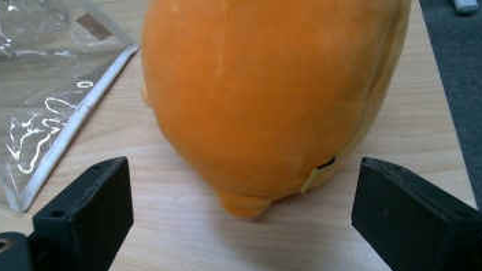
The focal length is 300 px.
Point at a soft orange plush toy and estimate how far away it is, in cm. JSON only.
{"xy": [269, 70], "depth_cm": 10.5}
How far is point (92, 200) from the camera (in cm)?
7.4
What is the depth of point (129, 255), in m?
0.168
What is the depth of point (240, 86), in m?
0.111
